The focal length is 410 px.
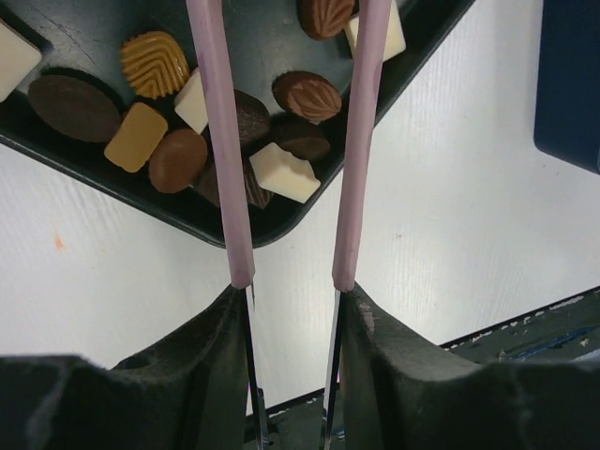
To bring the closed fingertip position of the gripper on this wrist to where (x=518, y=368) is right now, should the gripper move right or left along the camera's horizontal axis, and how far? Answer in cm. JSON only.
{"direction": "right", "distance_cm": 2.0}

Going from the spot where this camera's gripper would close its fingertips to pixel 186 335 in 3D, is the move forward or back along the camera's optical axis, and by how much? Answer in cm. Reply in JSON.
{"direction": "back", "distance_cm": 6.2}

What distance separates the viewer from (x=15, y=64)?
160 millimetres

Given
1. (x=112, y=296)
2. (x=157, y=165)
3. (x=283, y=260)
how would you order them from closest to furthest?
(x=157, y=165)
(x=112, y=296)
(x=283, y=260)

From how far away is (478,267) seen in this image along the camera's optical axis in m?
0.354

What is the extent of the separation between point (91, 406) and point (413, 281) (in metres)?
0.323

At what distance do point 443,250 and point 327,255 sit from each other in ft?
0.344

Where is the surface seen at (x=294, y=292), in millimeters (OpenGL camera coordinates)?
(-4, -49, -294)

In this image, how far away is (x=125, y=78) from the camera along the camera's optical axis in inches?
7.03

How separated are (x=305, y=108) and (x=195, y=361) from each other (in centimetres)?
16.8

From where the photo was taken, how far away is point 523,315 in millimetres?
418

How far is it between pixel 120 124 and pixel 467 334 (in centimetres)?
36.1

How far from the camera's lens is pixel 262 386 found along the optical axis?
0.332 metres

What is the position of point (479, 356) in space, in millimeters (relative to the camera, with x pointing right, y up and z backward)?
(190, -140, -427)

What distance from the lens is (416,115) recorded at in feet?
0.844

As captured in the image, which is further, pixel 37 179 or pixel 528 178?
pixel 528 178

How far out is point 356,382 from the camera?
0.072 m

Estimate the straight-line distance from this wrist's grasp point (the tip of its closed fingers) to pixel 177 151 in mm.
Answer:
94

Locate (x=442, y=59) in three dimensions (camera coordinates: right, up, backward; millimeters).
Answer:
(86, 100, -244)

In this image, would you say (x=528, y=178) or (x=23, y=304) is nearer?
(x=23, y=304)

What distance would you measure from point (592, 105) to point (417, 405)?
0.275 m

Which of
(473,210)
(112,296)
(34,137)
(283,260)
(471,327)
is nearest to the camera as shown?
(34,137)

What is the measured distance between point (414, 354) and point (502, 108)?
0.257 m

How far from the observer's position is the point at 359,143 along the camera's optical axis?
0.329ft

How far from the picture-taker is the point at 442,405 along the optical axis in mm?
41

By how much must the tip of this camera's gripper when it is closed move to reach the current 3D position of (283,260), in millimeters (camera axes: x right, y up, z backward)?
(-9, -5, -127)

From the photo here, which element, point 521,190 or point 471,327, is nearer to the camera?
point 521,190
